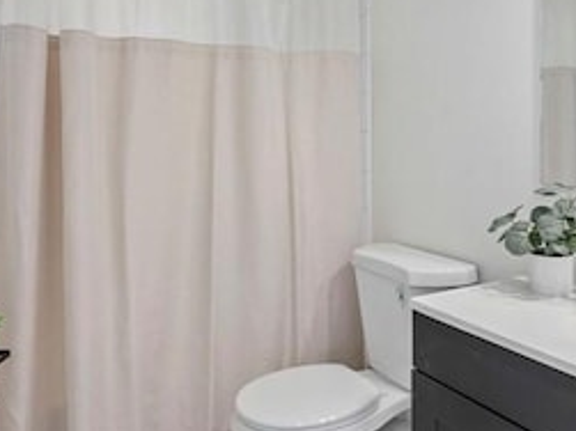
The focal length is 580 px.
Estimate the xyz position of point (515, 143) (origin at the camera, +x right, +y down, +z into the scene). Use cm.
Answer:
(67, -22, 167)

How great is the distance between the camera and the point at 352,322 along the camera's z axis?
7.47 feet

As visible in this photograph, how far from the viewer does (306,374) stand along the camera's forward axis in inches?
75.8

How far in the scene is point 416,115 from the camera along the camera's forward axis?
2042 mm

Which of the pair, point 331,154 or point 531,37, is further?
point 331,154

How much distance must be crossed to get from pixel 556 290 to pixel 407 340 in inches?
21.9

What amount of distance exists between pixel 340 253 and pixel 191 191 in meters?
0.63

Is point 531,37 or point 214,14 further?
point 214,14

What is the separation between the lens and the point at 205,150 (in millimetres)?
2011

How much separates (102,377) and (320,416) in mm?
689

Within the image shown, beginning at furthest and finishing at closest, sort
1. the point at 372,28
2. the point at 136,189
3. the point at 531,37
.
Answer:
the point at 372,28
the point at 136,189
the point at 531,37

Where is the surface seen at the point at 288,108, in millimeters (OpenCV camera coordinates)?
(3, -401, 2093)

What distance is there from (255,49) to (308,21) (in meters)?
0.26

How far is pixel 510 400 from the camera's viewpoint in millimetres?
1164

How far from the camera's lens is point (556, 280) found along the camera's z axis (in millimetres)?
1412

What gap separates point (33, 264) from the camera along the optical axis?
175cm

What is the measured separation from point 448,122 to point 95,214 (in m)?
1.18

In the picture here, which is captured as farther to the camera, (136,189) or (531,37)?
(136,189)

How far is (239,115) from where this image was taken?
2.05 meters

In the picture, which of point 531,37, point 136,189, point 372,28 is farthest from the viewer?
point 372,28

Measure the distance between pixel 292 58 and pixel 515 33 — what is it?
31.1 inches

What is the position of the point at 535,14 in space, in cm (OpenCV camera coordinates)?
(70, -57, 157)

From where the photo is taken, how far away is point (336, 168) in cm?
219
